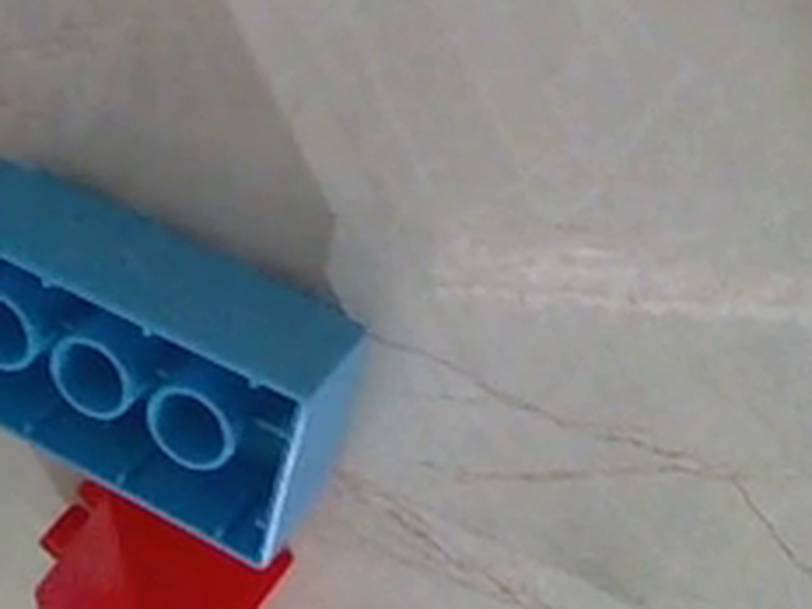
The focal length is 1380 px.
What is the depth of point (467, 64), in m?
0.168
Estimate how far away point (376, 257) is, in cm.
18.6
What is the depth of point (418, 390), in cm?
19.2
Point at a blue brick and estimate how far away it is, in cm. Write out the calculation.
Pixel: (138, 355)
Edges: (61, 457), (174, 232)
Size in the image = sqrt((174 - 61)^2 + (457 - 232)^2) = 252 px
Real size ≈ 3.6 cm
Distance = focal length * real size / size in the image = 1380 * 3.6 / 252 = 19.7 cm
